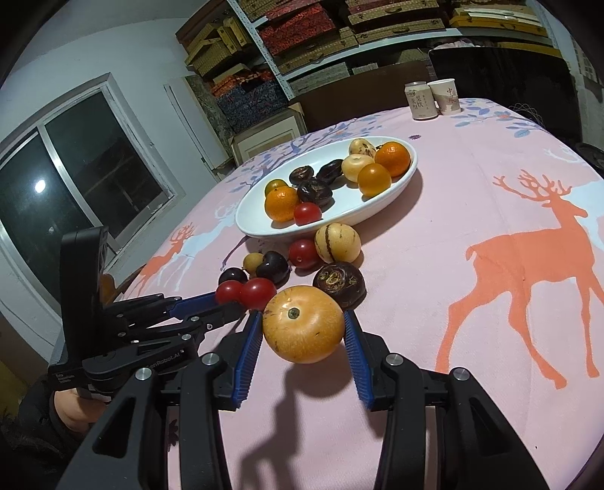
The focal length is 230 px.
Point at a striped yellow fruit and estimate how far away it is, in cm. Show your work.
Location: (336, 240)
Opposite edges: (314, 243), (360, 242)
Apparent span = √((360 - 314)² + (243 - 242)²) = 46 px
True span ≈ 3.8 cm
Depth = focal length × true span / apparent span = 230 × 3.8 / 46 = 19.0 cm
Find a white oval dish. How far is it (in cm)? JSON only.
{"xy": [252, 218], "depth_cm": 31.9}
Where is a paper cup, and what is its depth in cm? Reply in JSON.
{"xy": [443, 89], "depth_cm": 34.3}
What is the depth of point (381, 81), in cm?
98.6
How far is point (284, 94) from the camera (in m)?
1.31
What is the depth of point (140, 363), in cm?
10.1
